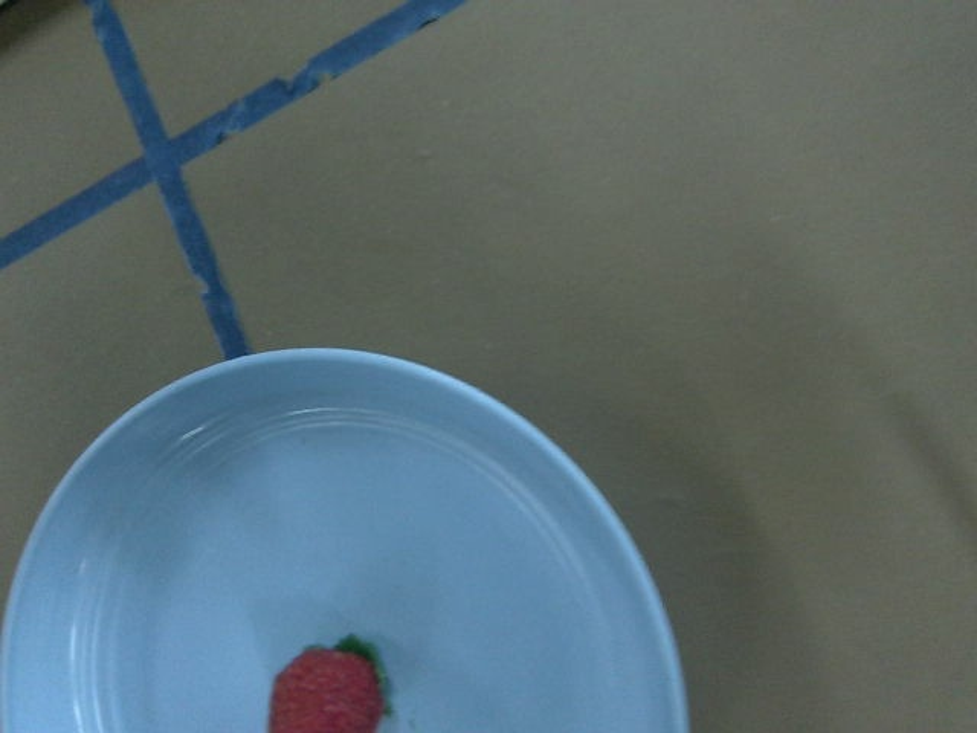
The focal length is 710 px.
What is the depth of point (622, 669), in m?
0.187
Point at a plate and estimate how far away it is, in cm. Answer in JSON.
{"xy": [299, 497], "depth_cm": 21.4}
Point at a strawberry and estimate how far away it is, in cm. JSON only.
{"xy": [327, 691], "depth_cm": 19.2}
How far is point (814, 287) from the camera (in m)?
0.189
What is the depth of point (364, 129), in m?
0.217
